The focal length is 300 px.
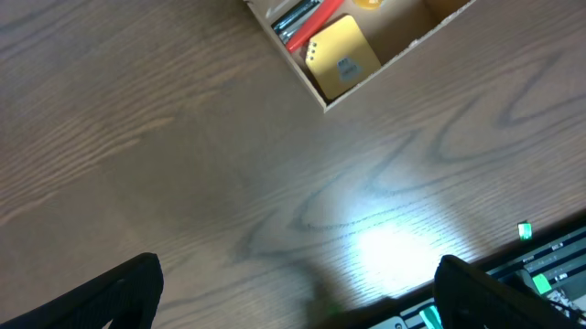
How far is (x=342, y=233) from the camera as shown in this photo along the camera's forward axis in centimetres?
41.7

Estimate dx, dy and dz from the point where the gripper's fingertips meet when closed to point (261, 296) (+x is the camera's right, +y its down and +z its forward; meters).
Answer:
(-0.049, 0.161, 0.344)

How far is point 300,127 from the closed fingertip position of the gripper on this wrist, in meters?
0.32

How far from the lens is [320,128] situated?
40.2cm

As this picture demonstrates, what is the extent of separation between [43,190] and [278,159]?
14.39 inches

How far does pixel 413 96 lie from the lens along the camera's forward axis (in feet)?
1.27

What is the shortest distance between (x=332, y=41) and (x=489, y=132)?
23.5cm

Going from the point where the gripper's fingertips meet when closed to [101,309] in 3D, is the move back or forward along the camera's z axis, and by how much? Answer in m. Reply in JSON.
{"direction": "back", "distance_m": 0.027}

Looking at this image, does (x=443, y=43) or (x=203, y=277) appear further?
(x=203, y=277)

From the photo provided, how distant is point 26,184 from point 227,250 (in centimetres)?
32.7

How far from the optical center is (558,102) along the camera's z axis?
373mm

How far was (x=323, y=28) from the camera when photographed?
1.256 ft

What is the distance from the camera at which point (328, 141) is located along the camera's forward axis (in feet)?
1.32

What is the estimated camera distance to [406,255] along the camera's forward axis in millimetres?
413

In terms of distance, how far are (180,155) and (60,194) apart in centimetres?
20.2

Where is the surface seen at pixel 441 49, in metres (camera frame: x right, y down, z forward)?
(0.188, -0.148, 0.378)

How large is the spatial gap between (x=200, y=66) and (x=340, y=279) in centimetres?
35.7

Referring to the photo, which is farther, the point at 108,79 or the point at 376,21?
the point at 108,79

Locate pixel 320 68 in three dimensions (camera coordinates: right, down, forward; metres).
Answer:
(0.033, -0.124, 0.377)

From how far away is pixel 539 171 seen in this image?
1.261 feet

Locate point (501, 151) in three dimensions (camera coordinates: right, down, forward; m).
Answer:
(0.270, -0.018, 0.386)

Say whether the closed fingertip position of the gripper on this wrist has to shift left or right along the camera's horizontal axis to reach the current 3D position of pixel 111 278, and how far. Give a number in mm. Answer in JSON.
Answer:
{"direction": "left", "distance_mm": 45}

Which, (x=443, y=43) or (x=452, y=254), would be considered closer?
(x=443, y=43)

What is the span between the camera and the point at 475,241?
40.2 cm

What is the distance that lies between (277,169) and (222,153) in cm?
8.0
